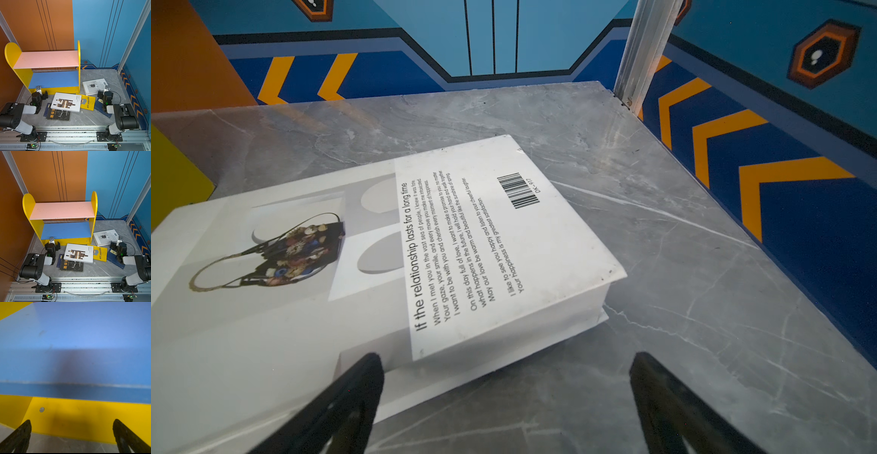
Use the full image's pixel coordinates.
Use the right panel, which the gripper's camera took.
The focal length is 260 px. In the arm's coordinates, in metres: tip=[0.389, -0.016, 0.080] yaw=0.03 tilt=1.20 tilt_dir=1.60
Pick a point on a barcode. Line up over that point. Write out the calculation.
Barcode: at (519, 191)
Spot straight below the gripper: (502, 402)
Gap right in the picture ≈ 0.012 m
Gap up in the picture ≈ 0.114 m
Picture right, in the arm's axes = (cos(yaw), sin(yaw)) = (cos(0.03), sin(0.03)) = (1.000, 0.030)
Picture up, in the arm's axes = (-sin(yaw), cos(yaw)) = (-0.030, 1.000)
Move = gap right · picture right + gap up · picture up = 0.012 · (1.000, 0.030) + 0.114 · (-0.030, 1.000) = (0.009, 0.114) m
Goal = tip + move = (0.389, -0.016) + (0.009, 0.114) = (0.398, 0.098) m
Distance to move = √(0.009² + 0.114²) = 0.114 m
Already lined up (within 0.02 m)? 0.114 ≥ 0.02, so no
